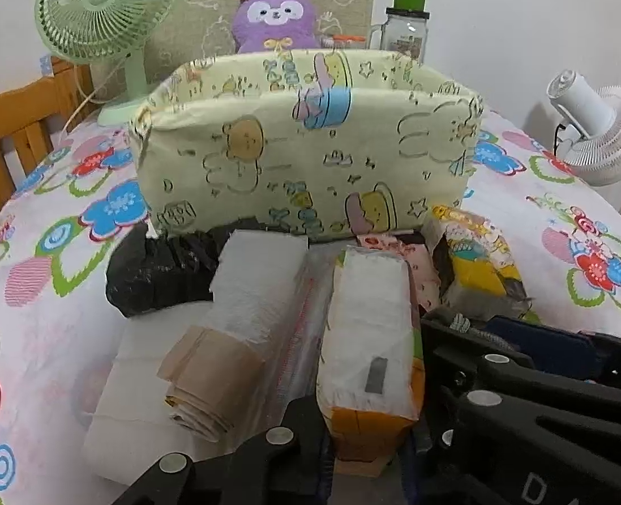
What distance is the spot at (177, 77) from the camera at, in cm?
Close to 22.6 cm.
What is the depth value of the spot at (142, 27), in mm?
362 mm.
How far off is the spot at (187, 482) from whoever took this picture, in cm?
Close to 6.2 cm.
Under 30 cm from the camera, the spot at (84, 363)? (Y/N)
Y
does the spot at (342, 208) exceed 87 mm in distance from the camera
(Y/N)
Y
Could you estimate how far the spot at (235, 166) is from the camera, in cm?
It's roughly 17.5 cm from the lens.
